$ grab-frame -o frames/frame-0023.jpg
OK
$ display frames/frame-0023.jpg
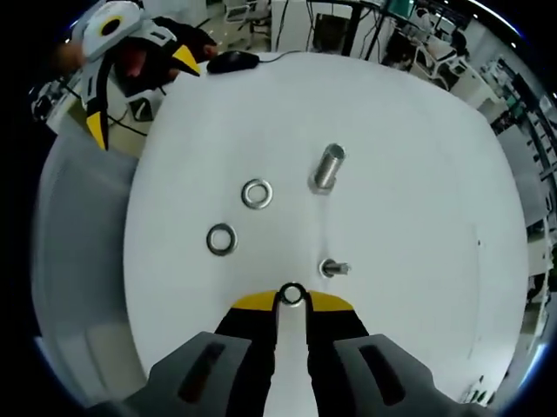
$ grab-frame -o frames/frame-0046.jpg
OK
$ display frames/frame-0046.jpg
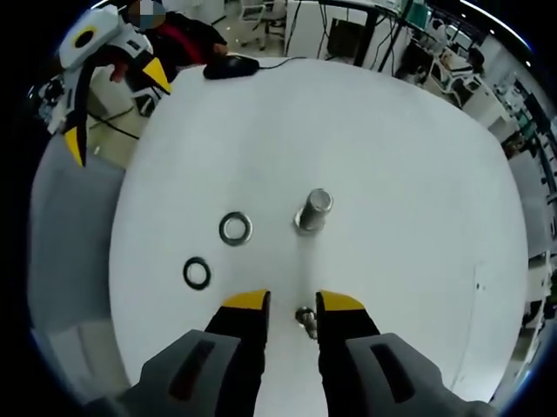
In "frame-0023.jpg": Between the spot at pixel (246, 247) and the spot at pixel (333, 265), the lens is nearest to the spot at pixel (333, 265).
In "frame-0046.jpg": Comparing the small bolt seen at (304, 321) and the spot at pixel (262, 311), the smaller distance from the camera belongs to the spot at pixel (262, 311).
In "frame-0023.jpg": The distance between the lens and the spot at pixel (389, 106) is 26 cm.
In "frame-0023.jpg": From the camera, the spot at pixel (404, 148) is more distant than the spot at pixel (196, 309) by 7 cm.
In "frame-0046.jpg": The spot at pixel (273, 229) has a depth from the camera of 18 cm.
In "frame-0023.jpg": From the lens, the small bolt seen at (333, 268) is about 16 cm away.
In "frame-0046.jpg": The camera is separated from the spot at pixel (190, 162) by 21 cm.
